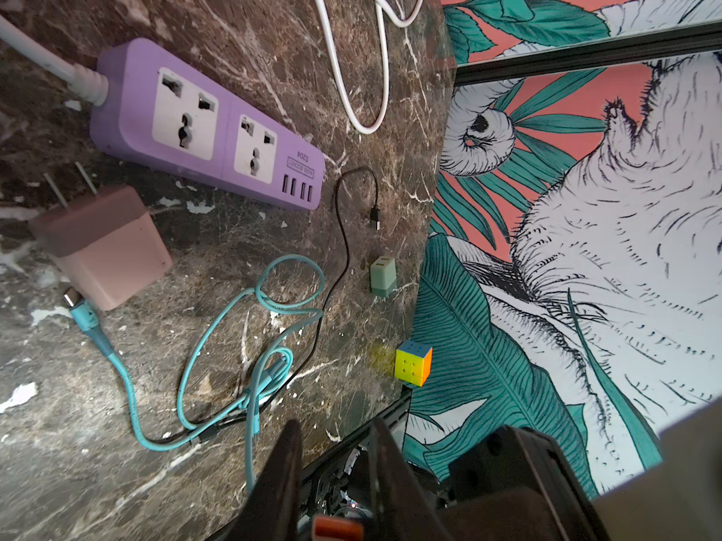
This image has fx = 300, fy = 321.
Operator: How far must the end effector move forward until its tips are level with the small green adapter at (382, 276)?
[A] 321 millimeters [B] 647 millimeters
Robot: [A]
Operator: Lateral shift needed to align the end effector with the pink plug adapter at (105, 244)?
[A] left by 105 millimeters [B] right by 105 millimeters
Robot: [A]
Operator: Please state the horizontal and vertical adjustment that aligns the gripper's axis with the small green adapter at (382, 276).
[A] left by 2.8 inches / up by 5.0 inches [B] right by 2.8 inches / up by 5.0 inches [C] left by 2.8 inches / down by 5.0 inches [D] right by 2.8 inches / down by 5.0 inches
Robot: [D]
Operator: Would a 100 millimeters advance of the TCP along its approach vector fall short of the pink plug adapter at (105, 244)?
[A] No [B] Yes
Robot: [A]
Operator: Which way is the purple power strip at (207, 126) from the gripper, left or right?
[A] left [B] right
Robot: [A]
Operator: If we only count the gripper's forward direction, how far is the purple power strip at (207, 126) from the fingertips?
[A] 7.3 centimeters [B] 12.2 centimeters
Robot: [B]
